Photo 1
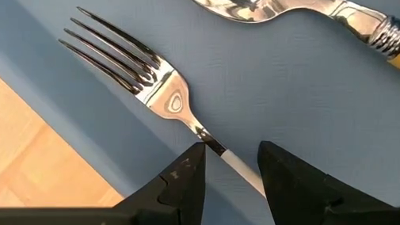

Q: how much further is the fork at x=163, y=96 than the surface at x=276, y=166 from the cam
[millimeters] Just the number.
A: 31
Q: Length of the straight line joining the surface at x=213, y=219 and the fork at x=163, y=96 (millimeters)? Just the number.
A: 63
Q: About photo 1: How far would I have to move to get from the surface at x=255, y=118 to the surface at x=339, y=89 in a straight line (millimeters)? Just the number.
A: 36
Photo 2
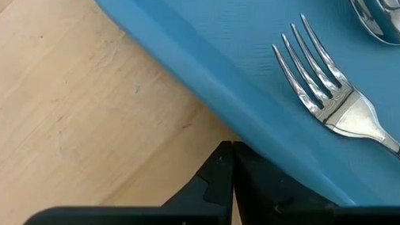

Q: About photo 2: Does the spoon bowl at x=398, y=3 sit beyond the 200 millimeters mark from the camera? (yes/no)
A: no
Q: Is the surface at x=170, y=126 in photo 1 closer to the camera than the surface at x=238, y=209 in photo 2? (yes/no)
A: no
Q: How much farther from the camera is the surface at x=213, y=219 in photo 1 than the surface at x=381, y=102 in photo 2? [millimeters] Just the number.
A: 22
